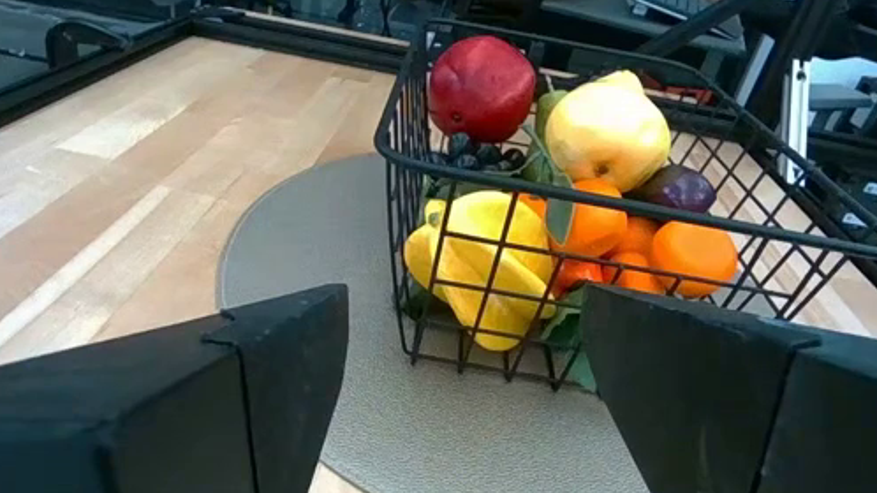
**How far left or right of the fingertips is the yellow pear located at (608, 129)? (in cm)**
10.7 cm to the right

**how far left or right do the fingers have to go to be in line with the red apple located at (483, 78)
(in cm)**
4.0 cm to the right

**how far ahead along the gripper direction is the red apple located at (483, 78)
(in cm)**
Approximately 35.1 cm

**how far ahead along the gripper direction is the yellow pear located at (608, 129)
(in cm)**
Approximately 25.2 cm

